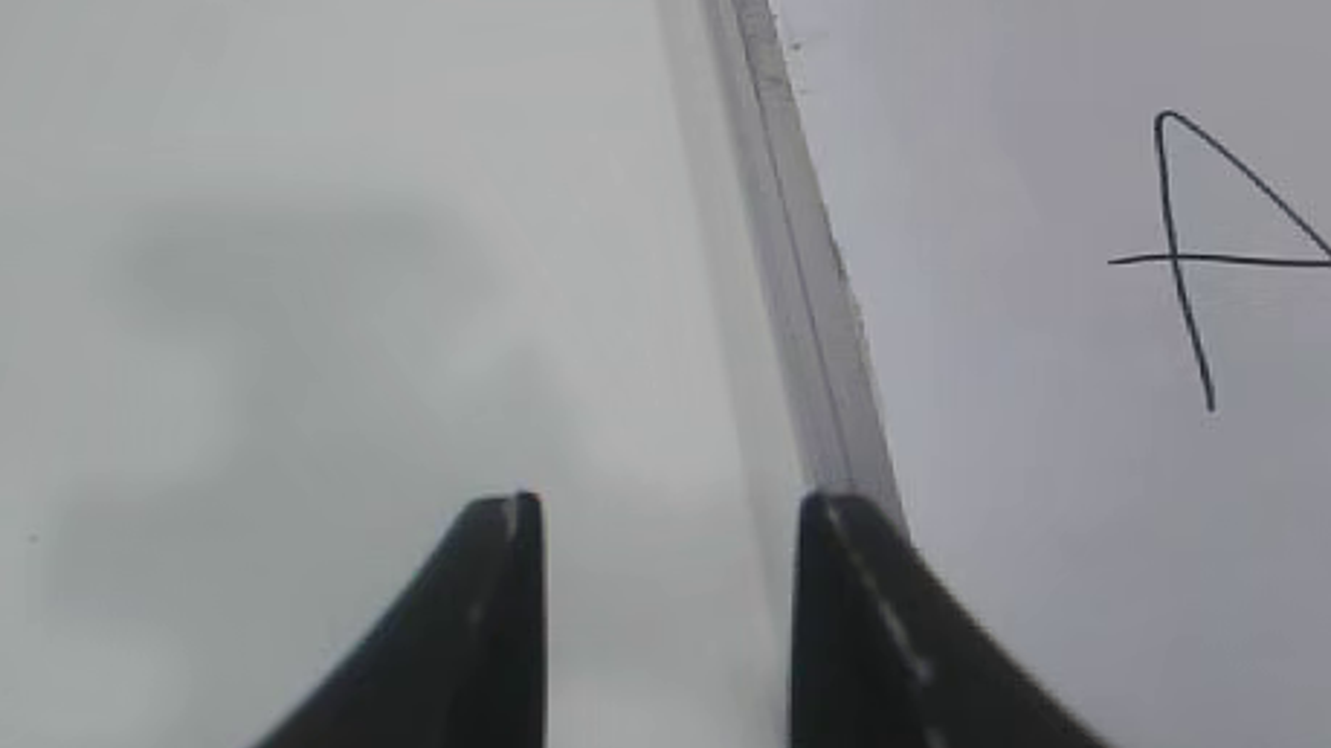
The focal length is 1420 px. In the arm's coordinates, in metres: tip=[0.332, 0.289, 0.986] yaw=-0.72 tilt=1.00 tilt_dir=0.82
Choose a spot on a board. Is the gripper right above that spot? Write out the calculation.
Board: at (993, 10)
Spot straight below the gripper: below the image
Gap right in the image ~ 0.099 m
Gap up in the image ~ 0.241 m
Image right, in the arm's axes = (cos(yaw), sin(yaw)) = (cos(-0.72), sin(-0.72)) = (0.752, -0.659)
Image up, in the arm's axes = (-sin(yaw), cos(yaw)) = (0.659, 0.752)
Move = gap right * image right + gap up * image up = 0.099 * (0.752, -0.659) + 0.241 * (0.659, 0.752) = (0.233, 0.116) m
Target = tip + move = (0.332, 0.289) + (0.233, 0.116) = (0.565, 0.405) m
Distance to move = sqrt(0.233**2 + 0.116**2) = 0.260 m
Lined up (within 0.02 m)? 0.260 >= 0.02, so no
